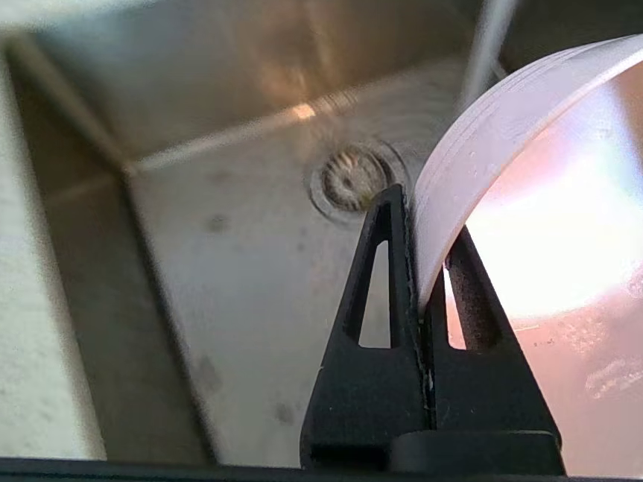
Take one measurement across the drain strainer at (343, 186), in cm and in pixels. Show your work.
Real size ≈ 11.9 cm
Endpoints: (315, 207), (394, 150)
Size in pixels = √((394 − 315)² + (207 − 150)²) = 97 px
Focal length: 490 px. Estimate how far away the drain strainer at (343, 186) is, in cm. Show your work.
Distance = focal length × real size / size in pixels = 490 × 11.9 / 97 = 60.1 cm
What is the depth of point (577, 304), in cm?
19.4
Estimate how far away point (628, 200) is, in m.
0.177
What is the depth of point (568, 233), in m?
0.188
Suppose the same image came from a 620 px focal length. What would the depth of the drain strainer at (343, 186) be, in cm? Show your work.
Distance = focal length × real size / size in pixels = 620 × 11.9 / 97 = 76.1 cm
